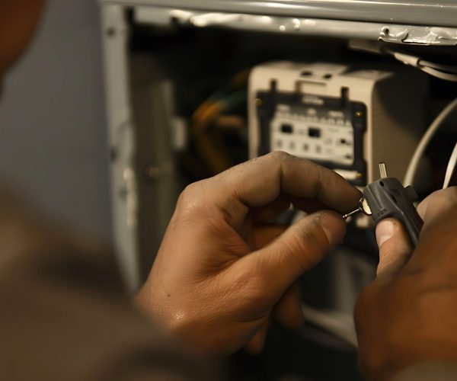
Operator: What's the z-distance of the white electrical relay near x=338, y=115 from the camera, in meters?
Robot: 0.855 m
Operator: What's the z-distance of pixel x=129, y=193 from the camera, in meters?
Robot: 0.958 m
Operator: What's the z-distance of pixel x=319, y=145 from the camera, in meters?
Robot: 0.867 m
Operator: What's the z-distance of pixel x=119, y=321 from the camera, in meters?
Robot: 0.423 m
